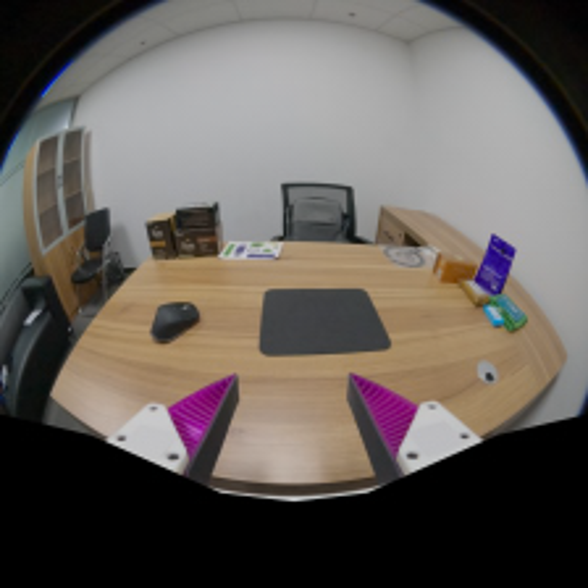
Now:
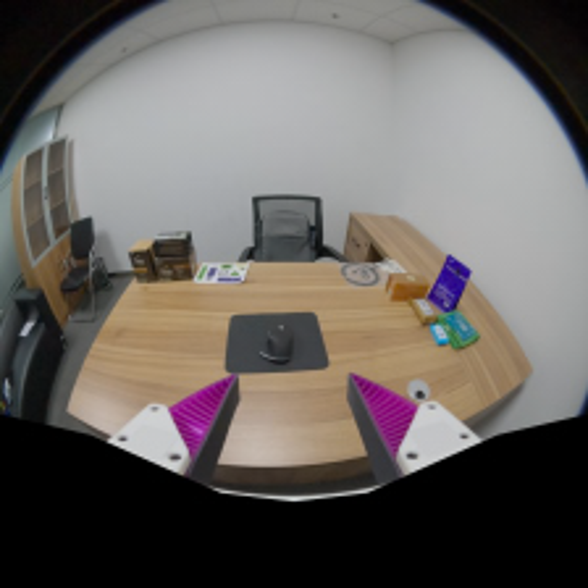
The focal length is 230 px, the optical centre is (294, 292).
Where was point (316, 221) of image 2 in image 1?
[348, 210]
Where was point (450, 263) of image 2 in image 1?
[494, 243]
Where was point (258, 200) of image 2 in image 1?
[287, 187]
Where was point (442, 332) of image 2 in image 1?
[496, 313]
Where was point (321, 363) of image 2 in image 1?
[381, 343]
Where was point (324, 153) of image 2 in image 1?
[351, 146]
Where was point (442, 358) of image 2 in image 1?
[500, 340]
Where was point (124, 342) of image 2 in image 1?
[130, 319]
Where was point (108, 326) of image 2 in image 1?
[114, 303]
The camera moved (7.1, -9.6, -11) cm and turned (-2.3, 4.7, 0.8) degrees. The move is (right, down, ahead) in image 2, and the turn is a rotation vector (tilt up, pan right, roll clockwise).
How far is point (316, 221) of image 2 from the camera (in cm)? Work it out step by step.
Same point in image 1: (348, 210)
Lens distortion: too large to triangulate
Depth by eye ≈ 135.7 cm
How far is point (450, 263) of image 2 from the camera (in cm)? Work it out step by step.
Same point in image 1: (494, 243)
Lens distortion: too large to triangulate
Depth by eye ≈ 70.5 cm
